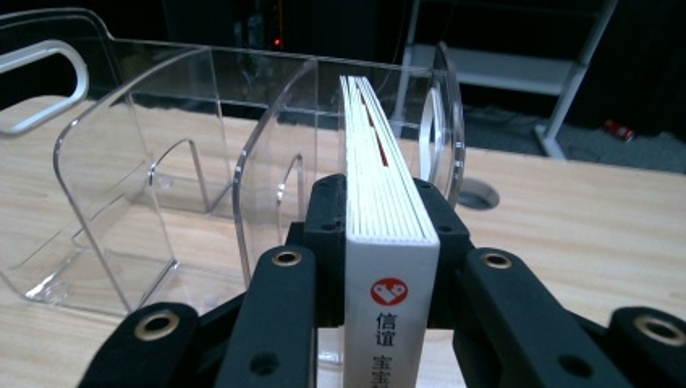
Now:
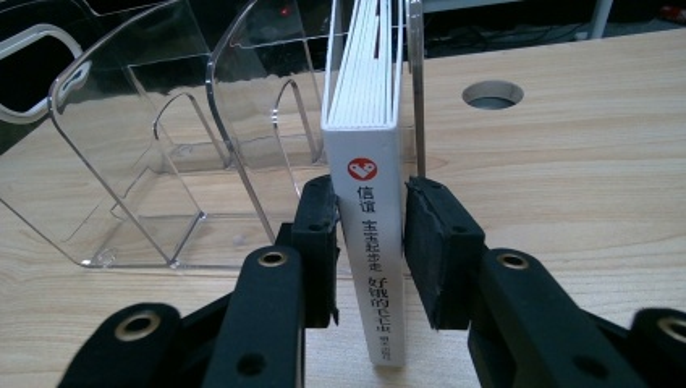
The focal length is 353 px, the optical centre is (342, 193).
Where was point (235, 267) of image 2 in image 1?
hidden
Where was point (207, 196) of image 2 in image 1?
[182, 241]
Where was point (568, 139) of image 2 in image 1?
[534, 256]
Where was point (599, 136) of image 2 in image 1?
[560, 258]
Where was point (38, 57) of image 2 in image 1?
[41, 74]
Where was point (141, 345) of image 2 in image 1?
on the gripper
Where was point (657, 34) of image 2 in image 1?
[611, 169]
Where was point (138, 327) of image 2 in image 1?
on the gripper
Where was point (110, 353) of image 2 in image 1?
on the gripper
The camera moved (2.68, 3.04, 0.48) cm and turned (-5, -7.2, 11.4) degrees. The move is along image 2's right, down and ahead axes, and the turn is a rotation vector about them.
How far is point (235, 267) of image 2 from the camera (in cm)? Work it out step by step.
Match in image 1: hidden, so can't triangulate
Estimated depth ≈ 22.5 cm
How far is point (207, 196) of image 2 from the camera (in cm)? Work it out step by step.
Match in image 1: (182, 241)
Lens distortion: small
Without the rotation = (182, 241) rotated by (5, 7.2, -11.4) degrees = (243, 233)
Parallax in y = 233 - 196 = 37 px
Pixels from centre = 233 - 193 = 40 px
Depth = (focal length * move down - pixels from centre * move ahead) / parallax = (353 * 3.04 - 40 * 0.48) / 37 = (1073.12 - 19.2) / 37 = 1053.92 / 37 = 28.5 cm
